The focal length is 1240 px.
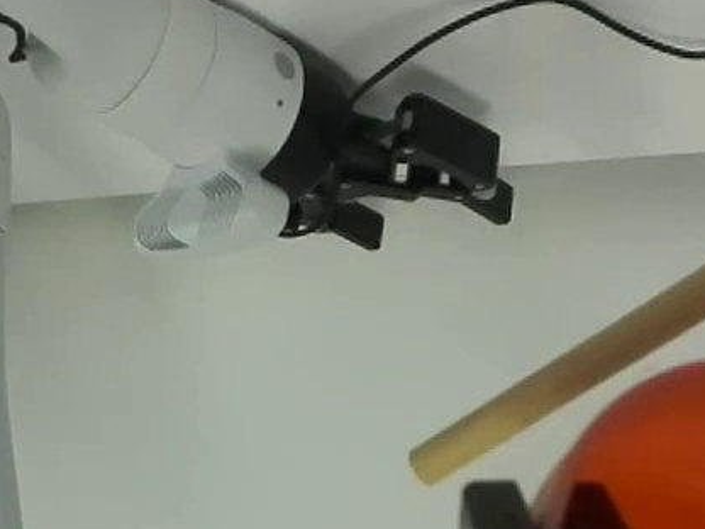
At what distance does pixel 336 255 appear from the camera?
0.80m

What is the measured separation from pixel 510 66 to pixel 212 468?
1.042 ft

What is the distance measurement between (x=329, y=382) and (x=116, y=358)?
158mm

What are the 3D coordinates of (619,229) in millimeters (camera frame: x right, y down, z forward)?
(155, -19, 739)

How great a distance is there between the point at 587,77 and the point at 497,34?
0.06 metres

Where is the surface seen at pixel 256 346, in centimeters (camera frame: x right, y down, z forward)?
(-6.2, 5.3, 79.9)

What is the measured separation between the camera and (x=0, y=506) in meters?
0.44

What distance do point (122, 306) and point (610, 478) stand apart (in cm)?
70.3

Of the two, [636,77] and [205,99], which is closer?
[205,99]

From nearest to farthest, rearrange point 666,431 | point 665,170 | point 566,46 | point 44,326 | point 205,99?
point 666,431 → point 205,99 → point 566,46 → point 665,170 → point 44,326

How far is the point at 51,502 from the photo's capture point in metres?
0.82

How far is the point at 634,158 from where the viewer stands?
29.36 inches

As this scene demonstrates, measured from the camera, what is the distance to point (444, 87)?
0.66 m

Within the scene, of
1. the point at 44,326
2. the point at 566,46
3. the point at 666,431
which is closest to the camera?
the point at 666,431

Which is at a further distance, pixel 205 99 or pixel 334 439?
pixel 334 439

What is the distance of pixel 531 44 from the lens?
615 millimetres

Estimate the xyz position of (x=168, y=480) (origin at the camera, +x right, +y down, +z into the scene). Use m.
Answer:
(-0.119, 0.140, 0.792)

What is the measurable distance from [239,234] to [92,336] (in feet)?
1.00

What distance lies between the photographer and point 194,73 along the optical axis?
1.850ft

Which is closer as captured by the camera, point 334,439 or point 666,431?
point 666,431

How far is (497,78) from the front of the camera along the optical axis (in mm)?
649

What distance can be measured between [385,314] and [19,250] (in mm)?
288

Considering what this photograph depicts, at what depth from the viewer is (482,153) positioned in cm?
64.7
